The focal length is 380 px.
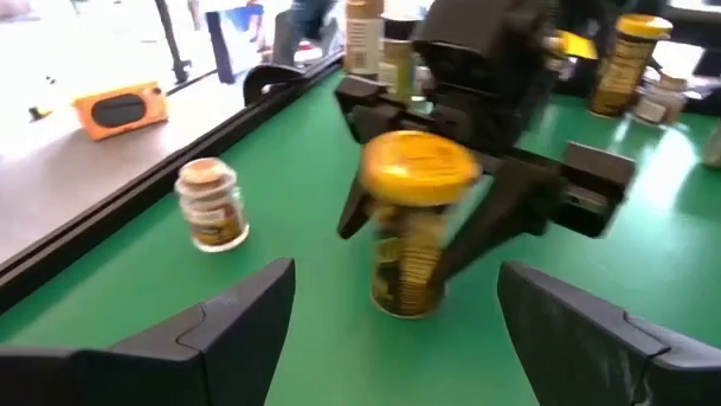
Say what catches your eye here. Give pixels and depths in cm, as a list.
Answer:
- yellow lid [420, 171]: 18.2 cm

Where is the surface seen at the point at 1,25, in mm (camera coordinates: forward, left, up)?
(3202, 2963, 1466)

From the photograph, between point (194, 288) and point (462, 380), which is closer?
point (462, 380)

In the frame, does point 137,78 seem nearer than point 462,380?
No

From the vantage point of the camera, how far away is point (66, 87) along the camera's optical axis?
210.7 centimetres

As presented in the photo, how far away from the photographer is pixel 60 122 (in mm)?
2204

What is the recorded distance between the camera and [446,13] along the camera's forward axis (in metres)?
0.189

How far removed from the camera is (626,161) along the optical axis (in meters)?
0.175

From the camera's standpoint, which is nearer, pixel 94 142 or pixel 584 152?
pixel 584 152

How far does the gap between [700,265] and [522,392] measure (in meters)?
0.184

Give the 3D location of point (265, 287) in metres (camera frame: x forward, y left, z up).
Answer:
(0.082, 0.020, -0.018)

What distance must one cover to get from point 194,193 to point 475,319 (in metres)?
0.196

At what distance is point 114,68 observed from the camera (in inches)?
95.27

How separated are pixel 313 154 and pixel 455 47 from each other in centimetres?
22.9

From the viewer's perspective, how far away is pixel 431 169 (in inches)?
7.18

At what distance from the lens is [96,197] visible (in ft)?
5.452

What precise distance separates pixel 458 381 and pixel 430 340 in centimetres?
2.8

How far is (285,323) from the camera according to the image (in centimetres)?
9.7
